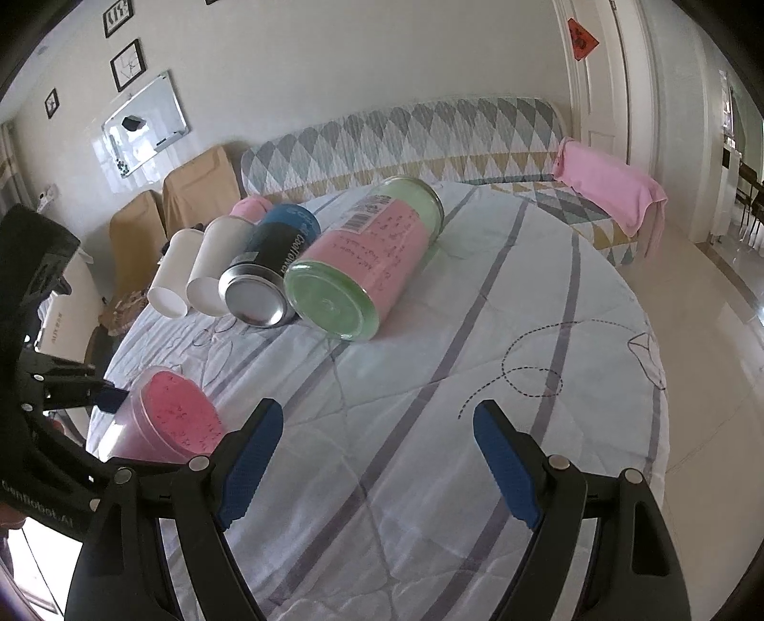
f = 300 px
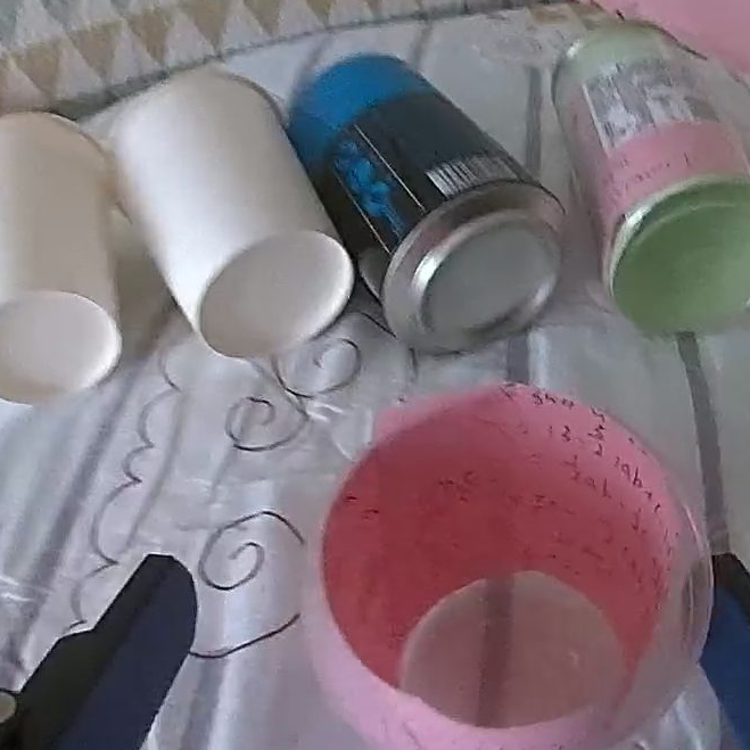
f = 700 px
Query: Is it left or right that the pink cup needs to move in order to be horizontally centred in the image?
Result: Left
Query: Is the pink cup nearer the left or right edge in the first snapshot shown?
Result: Left
